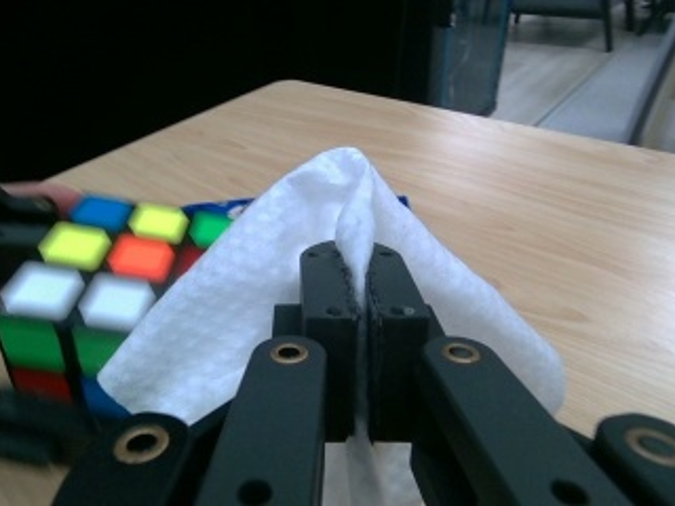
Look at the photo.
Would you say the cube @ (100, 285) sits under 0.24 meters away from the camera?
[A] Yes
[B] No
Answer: A
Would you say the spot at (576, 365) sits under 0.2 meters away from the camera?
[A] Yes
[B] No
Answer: B
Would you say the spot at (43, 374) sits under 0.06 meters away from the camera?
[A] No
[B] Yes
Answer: A
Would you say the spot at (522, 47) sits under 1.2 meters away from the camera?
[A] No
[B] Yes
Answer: A
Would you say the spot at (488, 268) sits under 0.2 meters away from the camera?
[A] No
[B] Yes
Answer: A
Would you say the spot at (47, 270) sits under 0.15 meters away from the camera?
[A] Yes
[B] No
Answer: A
